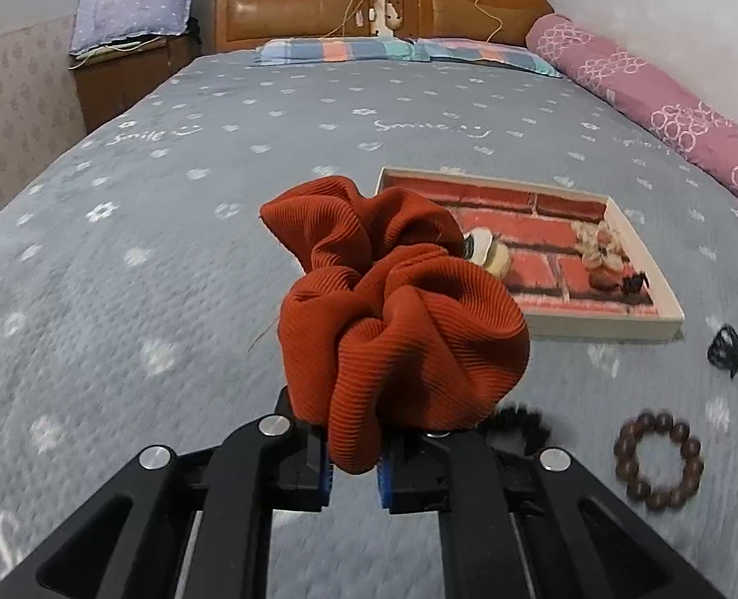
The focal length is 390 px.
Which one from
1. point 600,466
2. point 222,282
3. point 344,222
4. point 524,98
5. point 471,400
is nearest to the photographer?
point 471,400

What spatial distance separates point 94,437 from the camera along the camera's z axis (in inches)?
8.68

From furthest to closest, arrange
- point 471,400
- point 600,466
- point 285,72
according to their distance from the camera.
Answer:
1. point 285,72
2. point 600,466
3. point 471,400

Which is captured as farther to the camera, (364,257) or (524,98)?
(524,98)

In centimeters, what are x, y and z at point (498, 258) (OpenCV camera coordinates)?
(11.8, -3.6, 33.6)

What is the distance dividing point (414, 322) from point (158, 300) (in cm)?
32.7

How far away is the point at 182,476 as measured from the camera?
0.221 ft

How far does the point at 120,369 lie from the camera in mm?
269

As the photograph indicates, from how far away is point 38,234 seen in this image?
402 millimetres

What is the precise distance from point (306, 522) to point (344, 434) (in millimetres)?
172

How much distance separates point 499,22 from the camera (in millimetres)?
1462

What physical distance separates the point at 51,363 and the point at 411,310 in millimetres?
348

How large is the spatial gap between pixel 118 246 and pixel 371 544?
411 mm

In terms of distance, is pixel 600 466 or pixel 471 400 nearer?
pixel 471 400

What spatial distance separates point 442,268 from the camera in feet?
0.308

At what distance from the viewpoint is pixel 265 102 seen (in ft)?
2.754

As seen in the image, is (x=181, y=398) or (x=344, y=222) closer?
(x=344, y=222)

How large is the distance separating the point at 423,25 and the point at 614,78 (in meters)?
0.967

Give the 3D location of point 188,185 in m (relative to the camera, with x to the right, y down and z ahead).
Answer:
(-0.264, -0.162, 0.503)

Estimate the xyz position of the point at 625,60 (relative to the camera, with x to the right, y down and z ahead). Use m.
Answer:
(1.005, -0.870, 1.014)

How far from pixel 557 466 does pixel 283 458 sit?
0.057 metres

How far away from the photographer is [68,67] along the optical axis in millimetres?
1194

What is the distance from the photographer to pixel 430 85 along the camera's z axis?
0.986m
